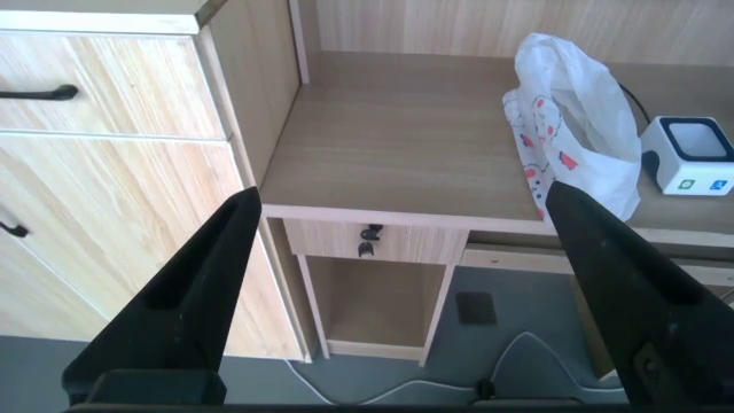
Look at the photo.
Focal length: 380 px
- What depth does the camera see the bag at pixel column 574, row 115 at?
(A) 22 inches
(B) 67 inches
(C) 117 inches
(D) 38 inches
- (A)
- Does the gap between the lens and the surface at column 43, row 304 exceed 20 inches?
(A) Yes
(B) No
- (A)
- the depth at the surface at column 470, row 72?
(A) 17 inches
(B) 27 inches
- (B)
